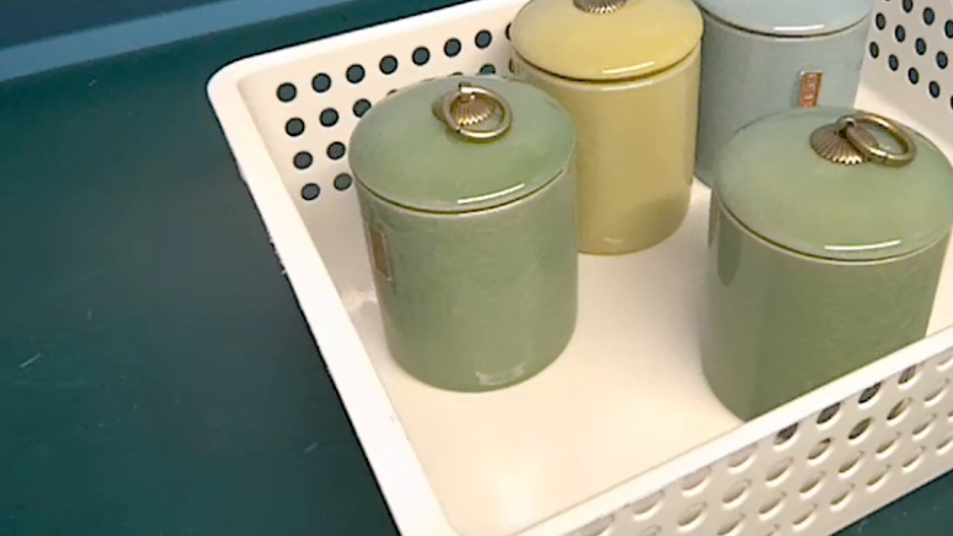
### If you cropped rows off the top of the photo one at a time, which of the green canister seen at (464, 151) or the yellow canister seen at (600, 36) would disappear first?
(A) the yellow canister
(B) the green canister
(A)

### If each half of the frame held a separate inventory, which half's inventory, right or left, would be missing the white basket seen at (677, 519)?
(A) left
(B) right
(A)

